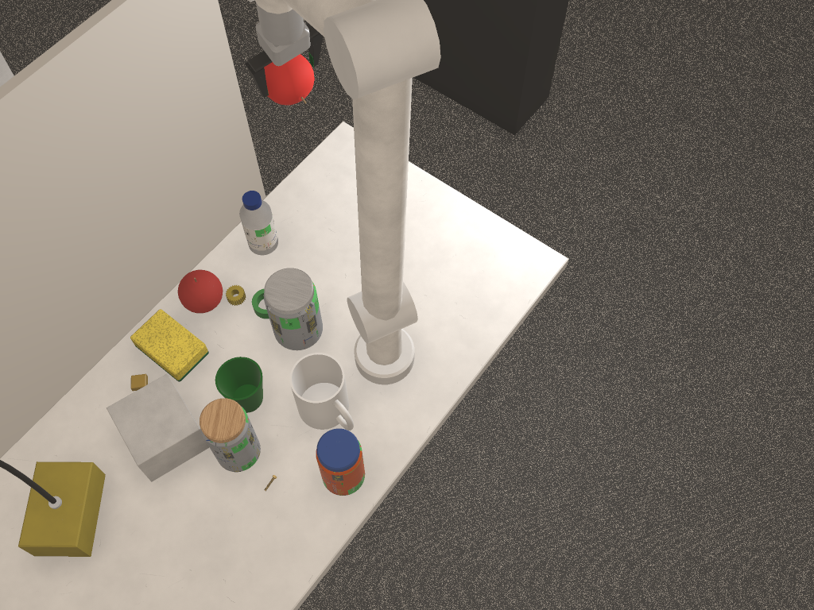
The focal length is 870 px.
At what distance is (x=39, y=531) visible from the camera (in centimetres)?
122.2

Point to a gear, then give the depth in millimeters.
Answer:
[235, 299], 1452 millimeters

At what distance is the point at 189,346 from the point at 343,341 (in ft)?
0.808

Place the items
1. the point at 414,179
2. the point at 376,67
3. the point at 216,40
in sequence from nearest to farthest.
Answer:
the point at 376,67, the point at 414,179, the point at 216,40

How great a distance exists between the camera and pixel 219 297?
1.431 metres

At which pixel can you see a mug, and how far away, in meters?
(319, 385), 1.392 meters

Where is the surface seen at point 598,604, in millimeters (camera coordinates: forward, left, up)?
(2080, -455, -714)

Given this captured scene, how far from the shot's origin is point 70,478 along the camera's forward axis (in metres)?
1.258

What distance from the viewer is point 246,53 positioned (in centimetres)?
291.3

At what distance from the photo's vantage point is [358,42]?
73.0 centimetres

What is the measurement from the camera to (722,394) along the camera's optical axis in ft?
7.662

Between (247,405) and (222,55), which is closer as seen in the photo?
(247,405)

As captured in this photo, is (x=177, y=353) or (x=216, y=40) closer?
(x=177, y=353)

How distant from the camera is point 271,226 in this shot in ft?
4.790

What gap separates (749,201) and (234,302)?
5.879 feet

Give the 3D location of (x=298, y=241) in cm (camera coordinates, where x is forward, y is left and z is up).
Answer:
(152.4, 18.9, 11.0)

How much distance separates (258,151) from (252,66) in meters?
1.644

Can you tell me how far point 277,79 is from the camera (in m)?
1.184

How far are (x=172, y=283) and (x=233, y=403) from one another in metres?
0.904
